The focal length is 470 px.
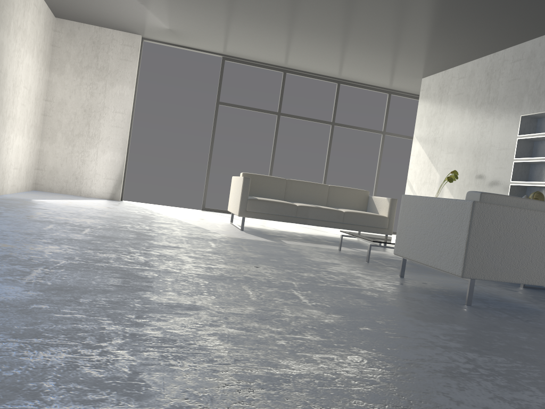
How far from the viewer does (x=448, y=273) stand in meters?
2.87

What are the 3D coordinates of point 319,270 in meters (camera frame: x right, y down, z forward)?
(0.32, 0.45, 3.18)

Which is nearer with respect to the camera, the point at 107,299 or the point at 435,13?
the point at 107,299

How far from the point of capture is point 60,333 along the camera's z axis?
137cm

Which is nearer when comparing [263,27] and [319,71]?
[263,27]

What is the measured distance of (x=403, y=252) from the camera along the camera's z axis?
10.8ft

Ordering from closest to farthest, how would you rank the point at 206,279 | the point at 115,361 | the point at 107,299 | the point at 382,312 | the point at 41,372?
1. the point at 41,372
2. the point at 115,361
3. the point at 107,299
4. the point at 382,312
5. the point at 206,279

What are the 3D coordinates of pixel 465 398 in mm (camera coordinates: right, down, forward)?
(538, 539, 1312)

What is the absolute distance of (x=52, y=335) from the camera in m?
1.35

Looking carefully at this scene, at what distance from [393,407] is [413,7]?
4464 mm

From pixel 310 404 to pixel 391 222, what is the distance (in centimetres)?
467

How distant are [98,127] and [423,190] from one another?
15.9 ft

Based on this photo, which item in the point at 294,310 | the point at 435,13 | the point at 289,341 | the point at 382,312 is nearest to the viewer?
the point at 289,341

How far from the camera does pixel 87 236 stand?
327 cm

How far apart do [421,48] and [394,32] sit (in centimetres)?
61

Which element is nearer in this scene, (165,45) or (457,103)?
(457,103)

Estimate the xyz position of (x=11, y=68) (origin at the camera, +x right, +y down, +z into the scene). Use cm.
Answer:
(-287, -150, 520)

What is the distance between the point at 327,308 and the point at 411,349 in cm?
51

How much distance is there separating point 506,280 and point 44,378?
8.14 feet

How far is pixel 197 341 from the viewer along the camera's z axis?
4.81 ft

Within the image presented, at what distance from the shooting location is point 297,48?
660 centimetres

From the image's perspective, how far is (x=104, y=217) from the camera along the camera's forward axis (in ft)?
15.1

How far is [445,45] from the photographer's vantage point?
5681 mm
